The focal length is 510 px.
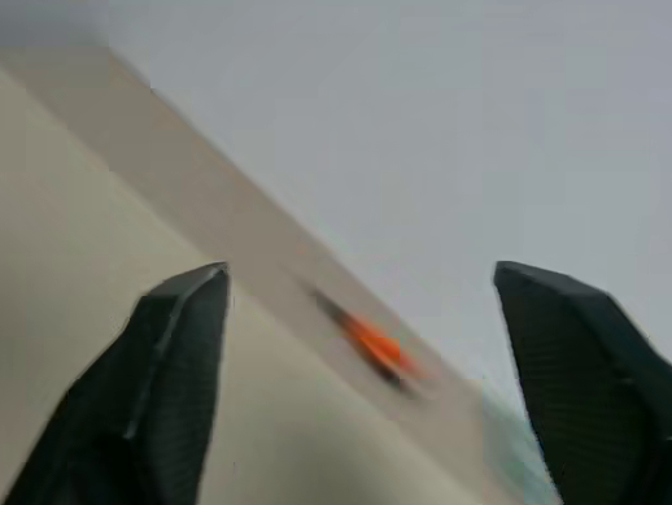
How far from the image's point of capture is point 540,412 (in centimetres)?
8.4

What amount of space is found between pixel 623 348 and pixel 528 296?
24mm

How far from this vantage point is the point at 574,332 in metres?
0.075

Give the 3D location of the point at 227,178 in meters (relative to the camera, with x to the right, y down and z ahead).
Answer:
(-0.148, -0.101, 0.690)

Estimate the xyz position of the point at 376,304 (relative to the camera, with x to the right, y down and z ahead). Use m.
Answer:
(0.057, 0.073, 0.734)

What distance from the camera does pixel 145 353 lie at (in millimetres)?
66

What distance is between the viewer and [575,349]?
0.244 feet

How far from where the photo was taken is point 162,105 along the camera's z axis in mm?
693

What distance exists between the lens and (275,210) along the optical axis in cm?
71.9

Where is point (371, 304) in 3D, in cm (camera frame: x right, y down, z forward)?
(4.9, 7.2, 71.8)

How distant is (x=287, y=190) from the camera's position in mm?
704

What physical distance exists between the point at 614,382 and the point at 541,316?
20mm

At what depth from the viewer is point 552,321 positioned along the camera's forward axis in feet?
0.268

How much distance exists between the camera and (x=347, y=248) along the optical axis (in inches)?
28.25
